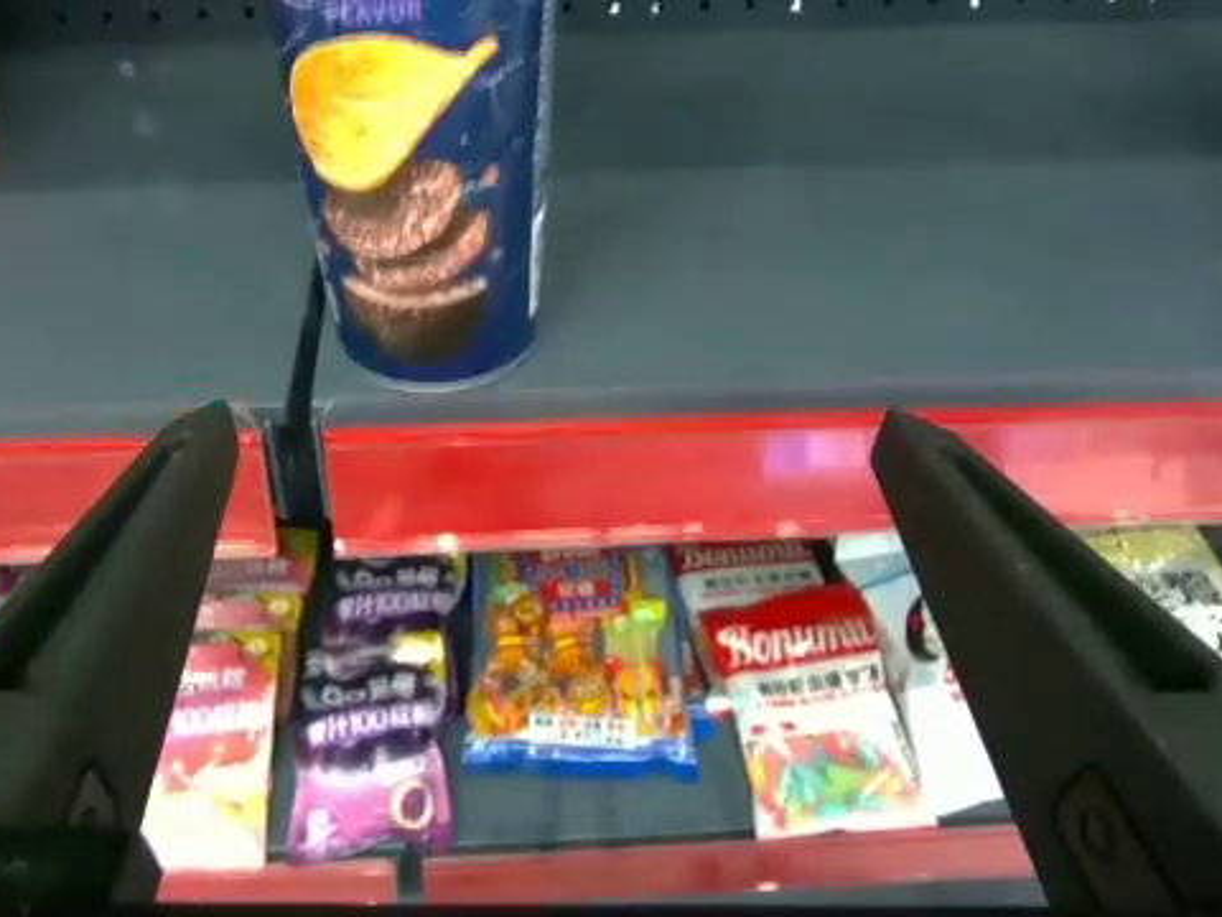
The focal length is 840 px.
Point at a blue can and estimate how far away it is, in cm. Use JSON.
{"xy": [416, 75], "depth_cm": 18.8}
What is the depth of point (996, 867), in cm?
58.3
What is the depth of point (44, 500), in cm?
25.5
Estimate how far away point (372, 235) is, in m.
0.22
